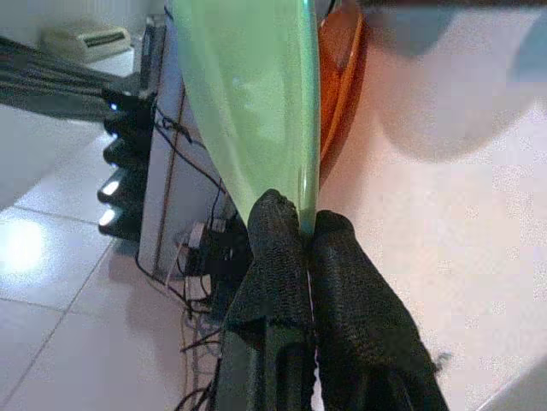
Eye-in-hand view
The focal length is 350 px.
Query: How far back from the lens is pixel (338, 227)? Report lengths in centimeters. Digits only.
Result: 8.5
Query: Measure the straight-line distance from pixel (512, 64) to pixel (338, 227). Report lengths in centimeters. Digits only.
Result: 11.6
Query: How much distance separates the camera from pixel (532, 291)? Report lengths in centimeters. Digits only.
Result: 11.1
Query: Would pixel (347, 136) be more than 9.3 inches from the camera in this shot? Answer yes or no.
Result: yes
